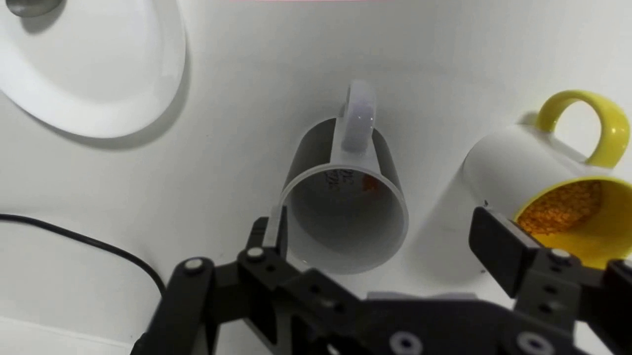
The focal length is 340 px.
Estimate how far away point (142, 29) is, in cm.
26.6
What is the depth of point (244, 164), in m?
0.317
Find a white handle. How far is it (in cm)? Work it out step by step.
Position in the image: (365, 105)
Edges: (344, 115), (374, 119)
Size in the image = √((374 - 344)² + (119 - 115)²) = 30 px
True size ≈ 1.8 cm
Depth = focal length · true size / size in the image = 340 · 1.8 / 30 = 20.4 cm
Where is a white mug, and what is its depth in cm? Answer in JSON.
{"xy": [341, 195], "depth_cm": 31.4}
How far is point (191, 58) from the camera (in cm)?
27.7
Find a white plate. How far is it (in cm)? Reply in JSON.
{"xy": [93, 55], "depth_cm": 28.0}
